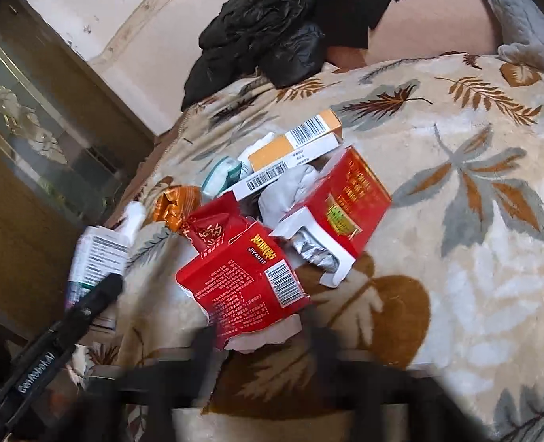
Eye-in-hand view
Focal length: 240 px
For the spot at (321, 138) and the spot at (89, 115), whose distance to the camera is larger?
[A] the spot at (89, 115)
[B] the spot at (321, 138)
A
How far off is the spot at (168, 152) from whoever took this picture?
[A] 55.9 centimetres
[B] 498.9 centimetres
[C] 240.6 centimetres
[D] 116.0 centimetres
A
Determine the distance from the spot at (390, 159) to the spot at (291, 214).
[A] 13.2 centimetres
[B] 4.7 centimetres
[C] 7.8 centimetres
A
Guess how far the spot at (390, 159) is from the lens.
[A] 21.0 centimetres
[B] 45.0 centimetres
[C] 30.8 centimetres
A
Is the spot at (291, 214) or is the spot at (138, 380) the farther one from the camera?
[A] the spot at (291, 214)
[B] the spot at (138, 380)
A
